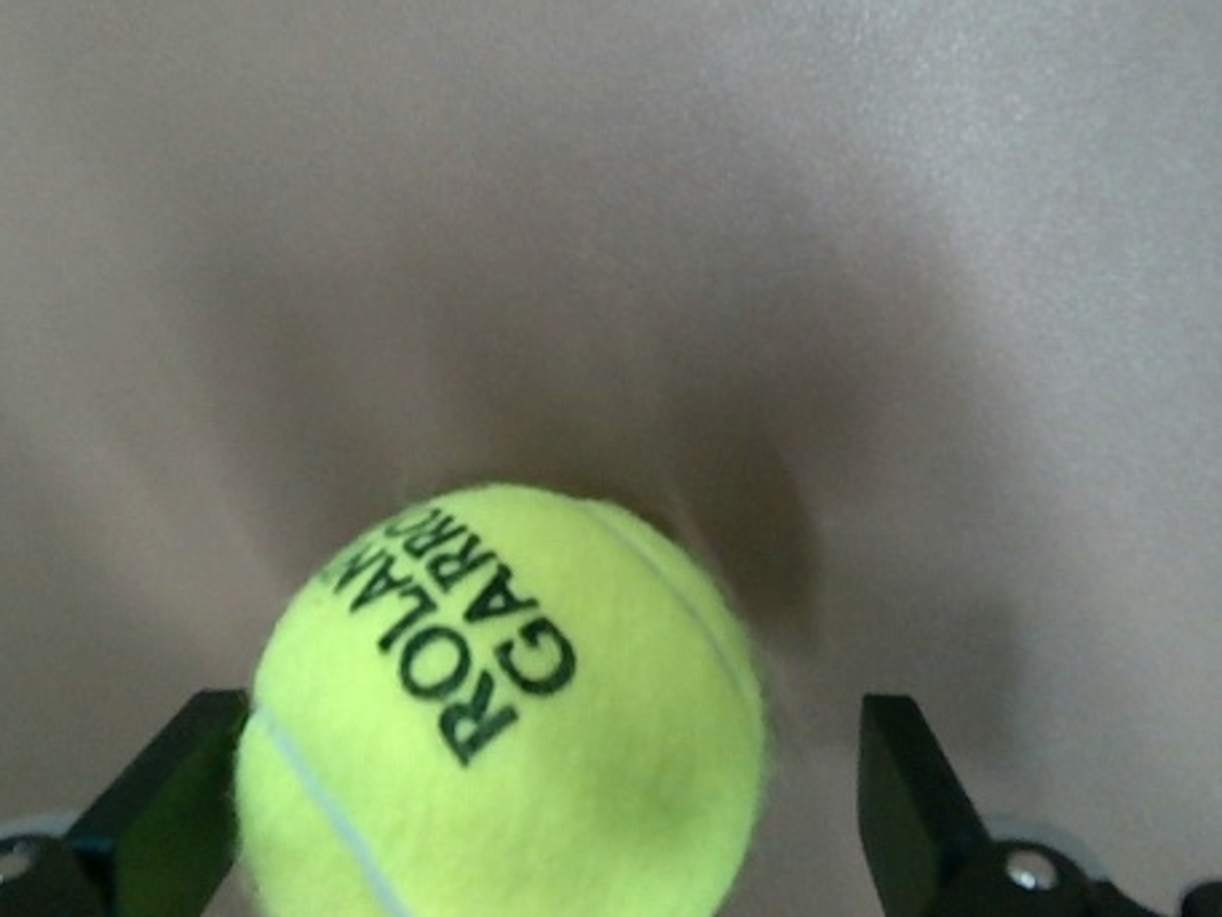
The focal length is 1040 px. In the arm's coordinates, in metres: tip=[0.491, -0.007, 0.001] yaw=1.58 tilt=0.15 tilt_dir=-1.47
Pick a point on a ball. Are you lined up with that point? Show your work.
Ball: at (504, 739)
Where the gripper would land: (567, 720)
Offset right in the image ≈ 0.003 m
Offset up in the image ≈ 0.022 m
Image right, in the arm's axes = (cos(yaw), sin(yaw)) = (cos(1.58), sin(1.58)) = (-0.009, 1.000)
Image up, in the arm's axes = (-sin(yaw), cos(yaw)) = (-1.000, -0.009)
Move = offset right * image right + offset up * image up = 0.003 * (-0.009, 1.000) + 0.022 * (-1.000, -0.009) = (-0.022, 0.003) m
New position = tip + move = (0.491, -0.007) + (-0.022, 0.003) = (0.469, -0.004) m
Distance to move = sqrt((-0.022)^2 + 0.003^2) = 0.022 m
Lined up (within 0.02 m)? 0.022 >= 0.02, so no
